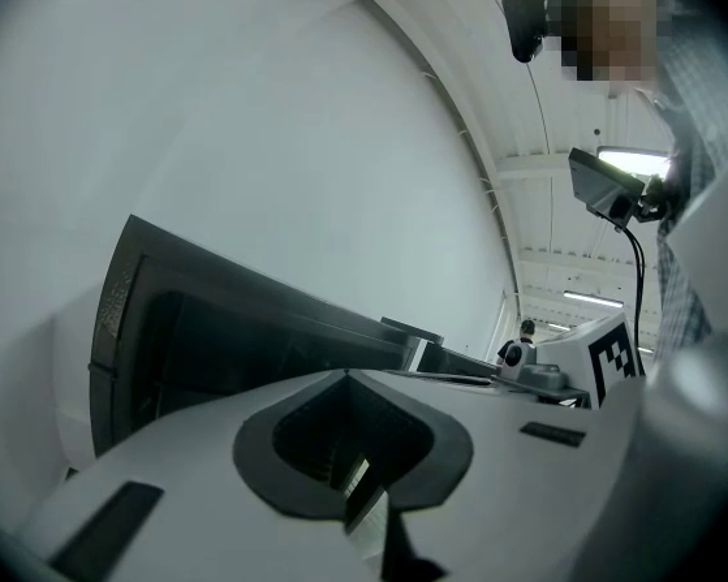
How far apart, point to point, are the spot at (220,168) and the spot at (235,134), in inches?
About 4.5 inches
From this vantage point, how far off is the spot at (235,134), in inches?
About 15.5 inches
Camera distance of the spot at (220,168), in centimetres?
About 40.1 centimetres
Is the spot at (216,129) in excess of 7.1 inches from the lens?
Yes
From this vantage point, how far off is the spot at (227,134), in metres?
About 0.379 metres
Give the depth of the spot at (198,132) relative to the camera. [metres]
About 0.323 metres
